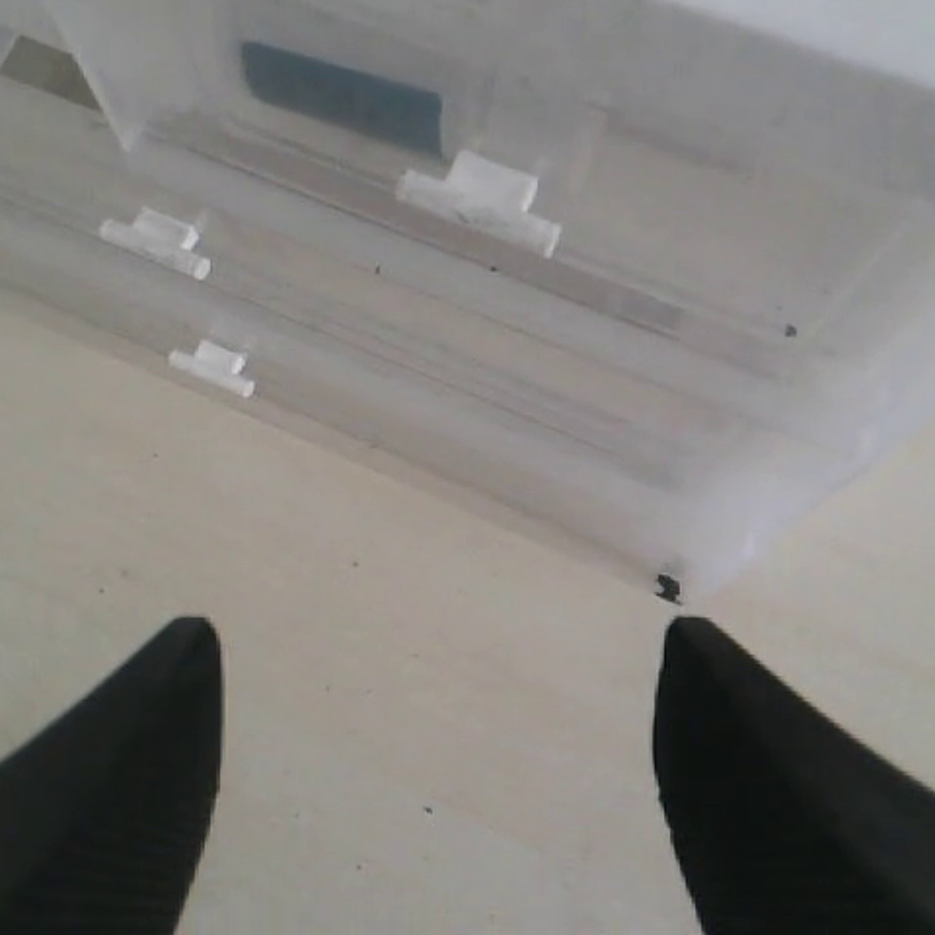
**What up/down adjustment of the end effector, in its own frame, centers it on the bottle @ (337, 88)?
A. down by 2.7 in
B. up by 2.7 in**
B. up by 2.7 in

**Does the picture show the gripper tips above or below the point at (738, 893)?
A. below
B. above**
B. above

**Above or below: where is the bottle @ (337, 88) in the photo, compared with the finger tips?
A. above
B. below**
A. above

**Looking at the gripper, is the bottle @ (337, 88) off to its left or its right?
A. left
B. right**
A. left

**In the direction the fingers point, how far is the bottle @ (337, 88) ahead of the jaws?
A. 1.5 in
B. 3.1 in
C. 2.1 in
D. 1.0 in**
B. 3.1 in

